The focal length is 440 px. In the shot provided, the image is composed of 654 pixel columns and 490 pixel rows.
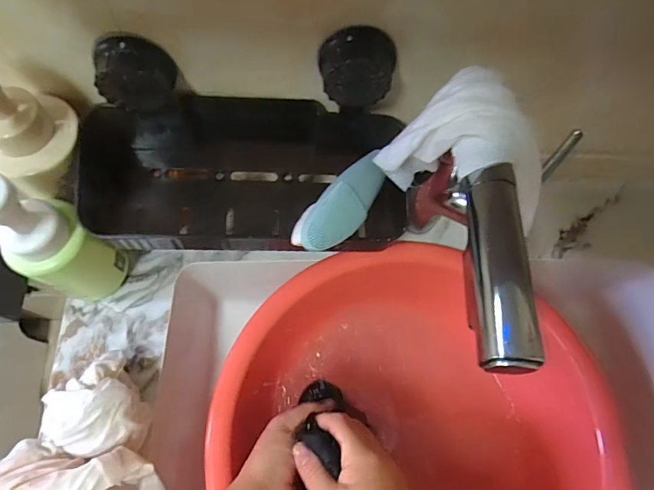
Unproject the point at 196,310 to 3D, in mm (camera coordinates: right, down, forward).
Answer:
(-153, 77, 516)

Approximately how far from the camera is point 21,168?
34.4 cm

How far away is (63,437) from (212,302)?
20.5 cm

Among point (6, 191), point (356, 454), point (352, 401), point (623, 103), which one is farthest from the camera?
point (623, 103)

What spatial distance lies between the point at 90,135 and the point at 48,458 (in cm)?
25.9

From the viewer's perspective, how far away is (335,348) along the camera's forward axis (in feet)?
1.634

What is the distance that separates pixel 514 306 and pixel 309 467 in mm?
208

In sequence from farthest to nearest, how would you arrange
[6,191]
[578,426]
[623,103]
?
[623,103] → [578,426] → [6,191]

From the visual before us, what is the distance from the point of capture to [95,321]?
42.3 centimetres

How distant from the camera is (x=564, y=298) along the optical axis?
575 millimetres

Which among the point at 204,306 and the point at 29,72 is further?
the point at 204,306

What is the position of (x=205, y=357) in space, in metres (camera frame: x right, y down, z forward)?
(-0.141, 0.132, 0.513)

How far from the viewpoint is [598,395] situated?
0.409 metres

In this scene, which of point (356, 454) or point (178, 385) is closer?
point (356, 454)

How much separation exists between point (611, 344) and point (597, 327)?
0.081 feet

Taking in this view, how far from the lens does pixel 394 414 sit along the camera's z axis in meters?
0.481

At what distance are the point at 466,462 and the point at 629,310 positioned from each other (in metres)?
0.251

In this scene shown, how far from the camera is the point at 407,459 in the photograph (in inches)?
18.36

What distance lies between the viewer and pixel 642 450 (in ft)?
1.546

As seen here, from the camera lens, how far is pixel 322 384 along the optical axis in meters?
0.414

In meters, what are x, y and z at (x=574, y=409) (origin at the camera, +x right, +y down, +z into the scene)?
(0.238, 0.158, 0.422)

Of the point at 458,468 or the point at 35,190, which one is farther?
the point at 458,468

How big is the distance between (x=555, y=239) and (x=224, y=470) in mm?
401
